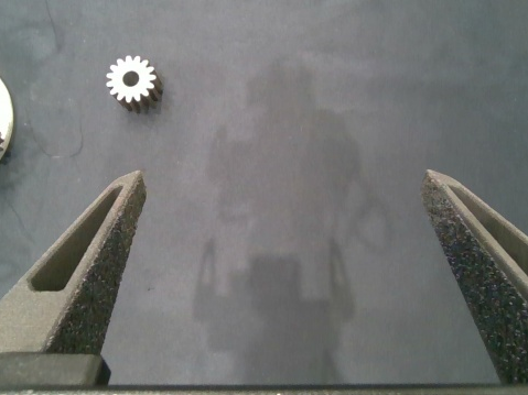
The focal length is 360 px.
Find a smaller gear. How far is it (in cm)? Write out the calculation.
Location: (136, 87)
Opposite edges: (121, 59), (146, 109)
Size in pixels = √((146 - 121)² + (109 - 59)²) = 56 px
True size ≈ 4.6 cm
Distance = focal length × true size / size in pixels = 360 × 4.6 / 56 = 29.6 cm
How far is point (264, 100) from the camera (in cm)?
32.5
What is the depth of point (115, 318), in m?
0.299
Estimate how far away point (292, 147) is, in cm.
31.8
